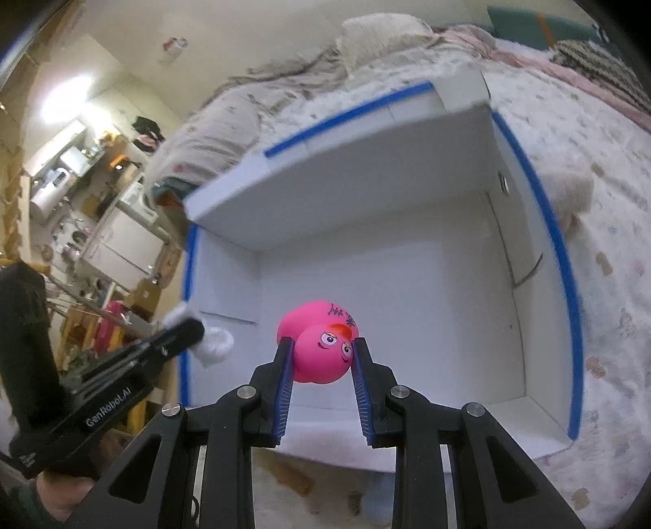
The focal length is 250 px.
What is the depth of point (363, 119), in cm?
34.8
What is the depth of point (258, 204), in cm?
25.2
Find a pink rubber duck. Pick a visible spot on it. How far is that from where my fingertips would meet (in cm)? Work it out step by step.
Where the fingertips would meet: pixel (326, 351), depth ≈ 12.9 cm
Pink rubber duck: pixel (320, 350), depth ≈ 10.8 cm
Ahead = object depth - fingertip depth = 10.8 - 12.9 = -2.1 cm
Right of the fingertips ≈ -0.3 cm
Down from the fingertips ≈ -0.6 cm
Straight-line distance = √(ahead² + right² + down²) = √((-2.1)² + (-0.3)² + (-0.6)²) = 2.2 cm
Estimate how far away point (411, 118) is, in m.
0.152
